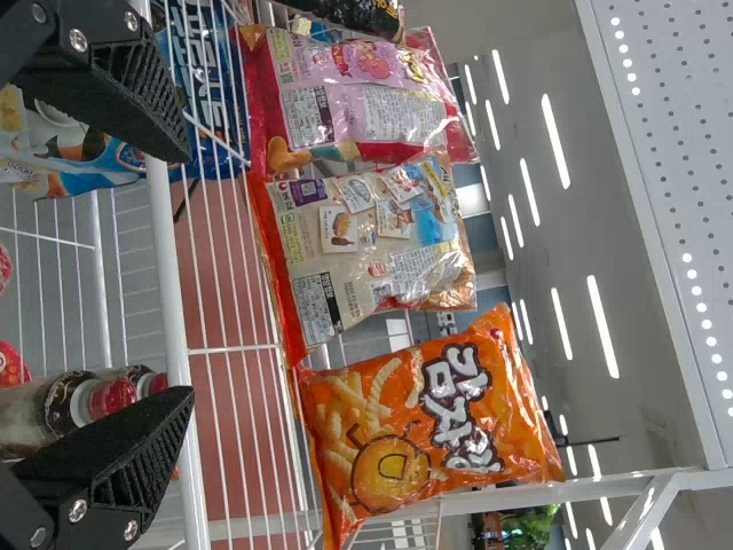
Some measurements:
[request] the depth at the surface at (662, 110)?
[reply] approximately 43.7 cm
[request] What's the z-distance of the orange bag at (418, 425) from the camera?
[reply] approximately 39.3 cm
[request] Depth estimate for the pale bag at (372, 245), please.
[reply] approximately 38.6 cm
